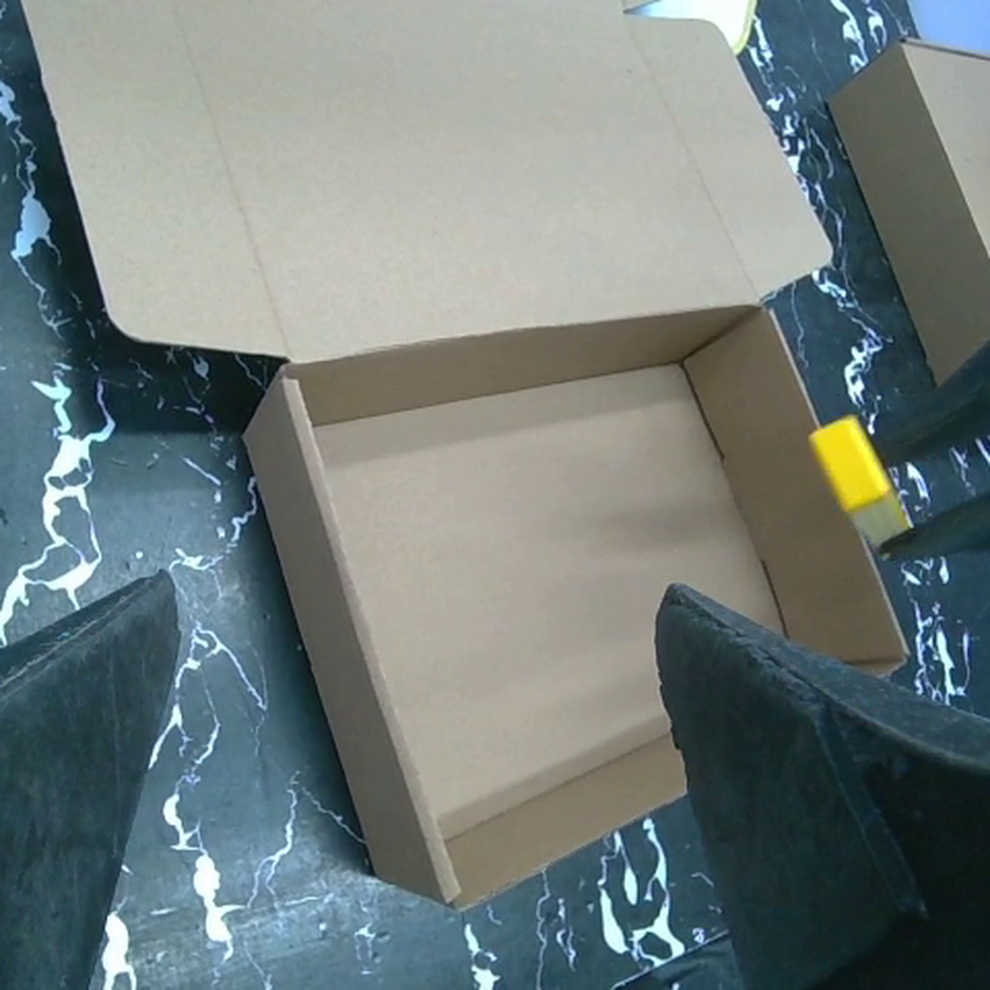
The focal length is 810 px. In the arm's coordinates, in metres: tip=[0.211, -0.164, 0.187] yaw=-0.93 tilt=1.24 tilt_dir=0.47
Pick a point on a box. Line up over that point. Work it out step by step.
Box: at (508, 221)
Where the gripper would land: (211, 688)
Offset right in the picture ≈ 0.095 m
Offset up in the picture ≈ 0.196 m
Picture right, in the arm's axes = (cos(yaw), sin(yaw)) = (cos(-0.93), sin(-0.93)) = (0.598, -0.802)
Picture up, in the arm's axes = (-sin(yaw), cos(yaw)) = (0.802, 0.598)
Move = offset right × picture right + offset up × picture up = 0.095 × (0.598, -0.802) + 0.196 × (0.802, 0.598) = (0.214, 0.041) m
Goal = tip + move = (0.211, -0.164) + (0.214, 0.041) = (0.425, -0.123) m
Length of the move = √(0.214² + 0.041²) = 0.218 m
Lined up to begin with (within 0.02 m)? 0.218 ≥ 0.02, so no
